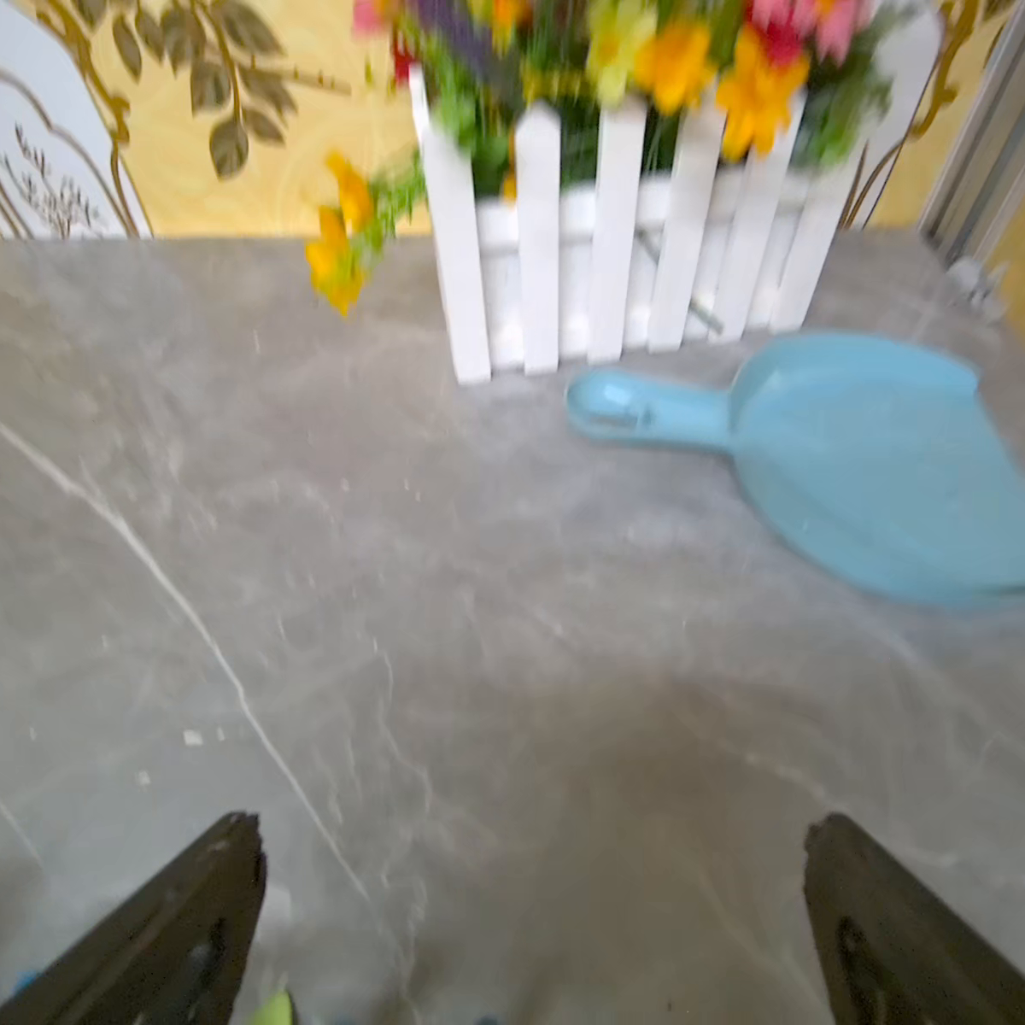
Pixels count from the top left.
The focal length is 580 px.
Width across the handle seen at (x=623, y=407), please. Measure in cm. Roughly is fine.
3 cm.
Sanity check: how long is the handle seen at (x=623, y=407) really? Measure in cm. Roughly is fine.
7 cm.
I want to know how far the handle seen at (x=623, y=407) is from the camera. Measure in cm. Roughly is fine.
25 cm.
